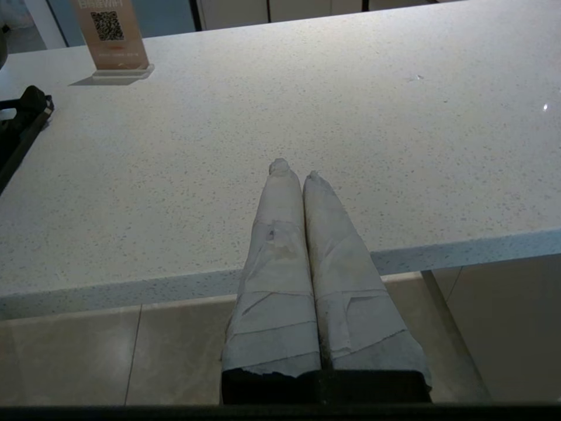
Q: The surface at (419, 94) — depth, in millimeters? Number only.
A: 510
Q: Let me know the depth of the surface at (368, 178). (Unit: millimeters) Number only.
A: 396
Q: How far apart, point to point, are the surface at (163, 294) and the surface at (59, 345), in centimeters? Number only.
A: 121.8
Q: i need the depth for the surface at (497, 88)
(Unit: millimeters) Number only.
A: 509
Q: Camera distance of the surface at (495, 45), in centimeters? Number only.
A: 60.3
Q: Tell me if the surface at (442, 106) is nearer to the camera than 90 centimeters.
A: yes
